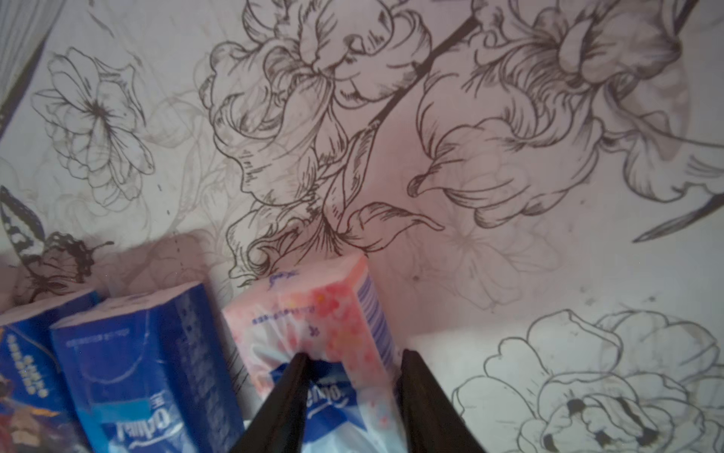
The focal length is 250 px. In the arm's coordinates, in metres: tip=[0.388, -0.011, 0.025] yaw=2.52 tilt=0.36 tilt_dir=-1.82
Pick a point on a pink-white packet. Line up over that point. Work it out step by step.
Pink-white packet: pixel (325, 310)
Spot straight below the gripper: (357, 367)
Error right in the picture ≈ -0.009 m
Error up in the picture ≈ 0.025 m
Picture right, in the arm's axes = (cos(yaw), sin(yaw)) = (cos(2.52), sin(2.52)) = (-0.813, 0.582)
Picture up, in the arm's axes = (-sin(yaw), cos(yaw)) = (-0.582, -0.813)
Move = error right * picture right + error up * picture up = -0.009 * (-0.813, 0.582) + 0.025 * (-0.582, -0.813) = (-0.007, -0.026) m
New position = tip + move = (0.388, -0.011) + (-0.007, -0.026) = (0.381, -0.037) m
Length of the move = sqrt((-0.007)^2 + (-0.026)^2) = 0.027 m
Lined up before moving (within 0.02 m)? 0.027 >= 0.02, so no
